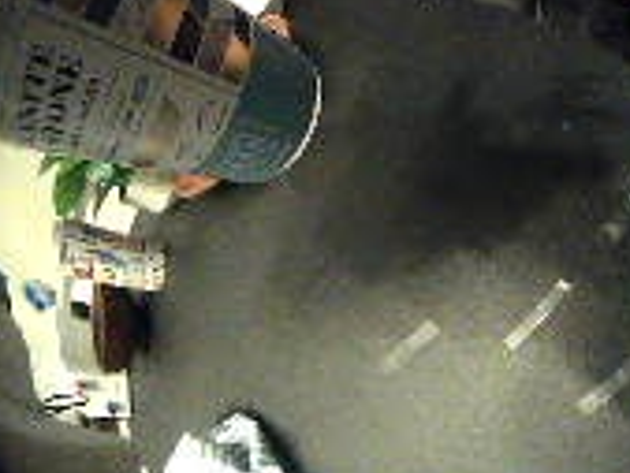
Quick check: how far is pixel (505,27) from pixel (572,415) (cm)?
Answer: 28 cm.
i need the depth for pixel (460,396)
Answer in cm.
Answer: 15 cm.
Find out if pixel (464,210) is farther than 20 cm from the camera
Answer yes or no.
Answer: No.
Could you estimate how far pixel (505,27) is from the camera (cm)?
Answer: 15 cm.
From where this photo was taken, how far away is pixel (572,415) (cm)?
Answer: 10 cm.
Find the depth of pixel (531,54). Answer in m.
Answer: 0.13 m.
